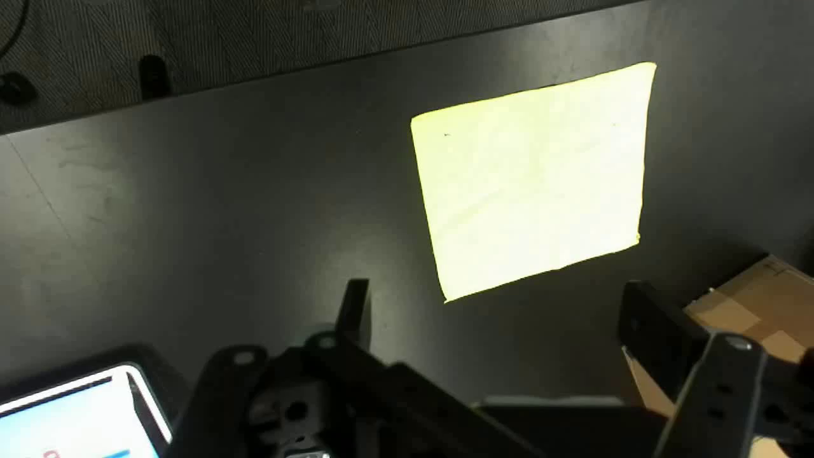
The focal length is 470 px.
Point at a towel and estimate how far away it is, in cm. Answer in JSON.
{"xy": [535, 184], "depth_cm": 70.7}
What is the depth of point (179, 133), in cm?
54.4
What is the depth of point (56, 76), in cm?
115.1
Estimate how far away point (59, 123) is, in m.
0.51
